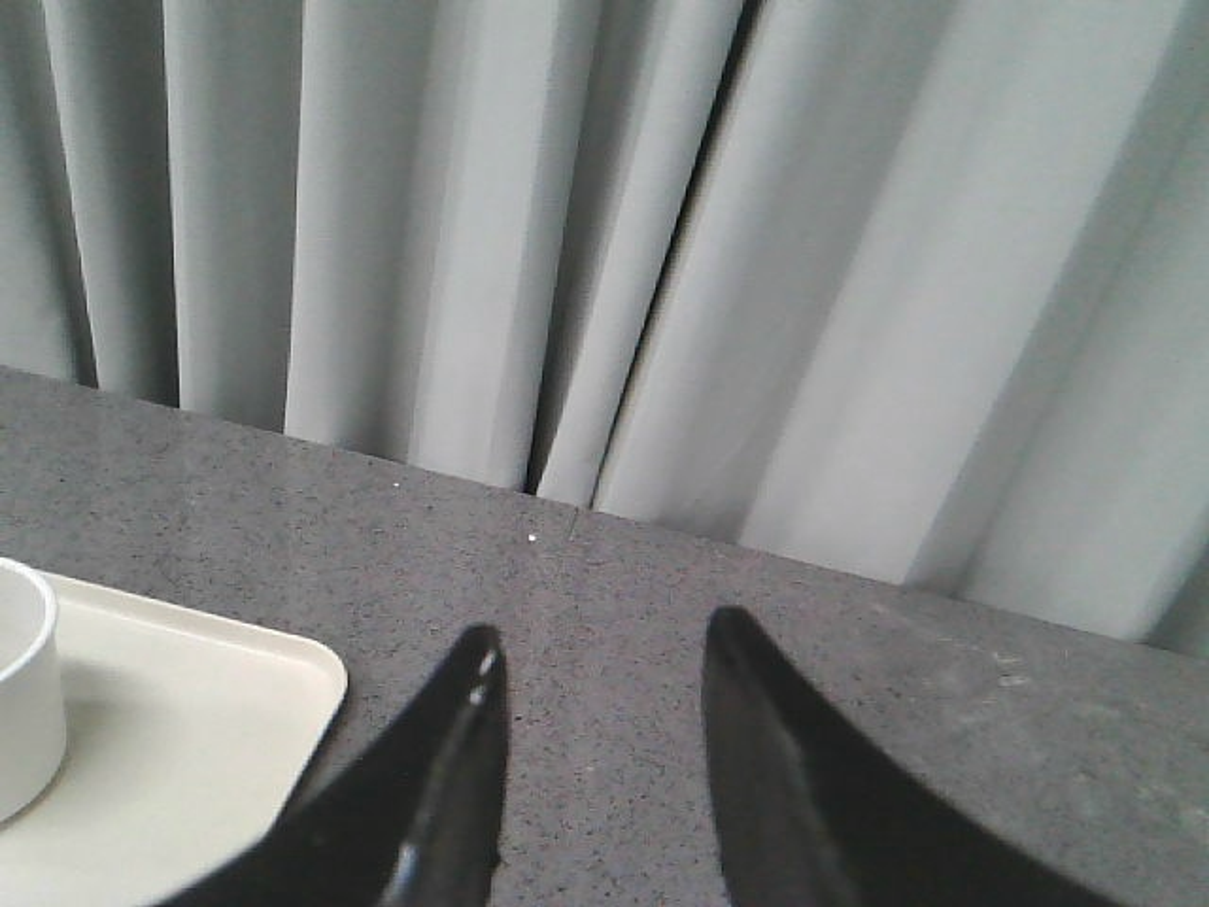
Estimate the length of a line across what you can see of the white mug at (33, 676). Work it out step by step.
Actual span ~ 10.5 cm
Edge pixels: (33, 571), (33, 800)
Apparent span = 800 - 571 = 229 px
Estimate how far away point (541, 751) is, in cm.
49.1
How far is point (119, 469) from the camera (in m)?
0.629
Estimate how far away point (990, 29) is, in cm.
52.7
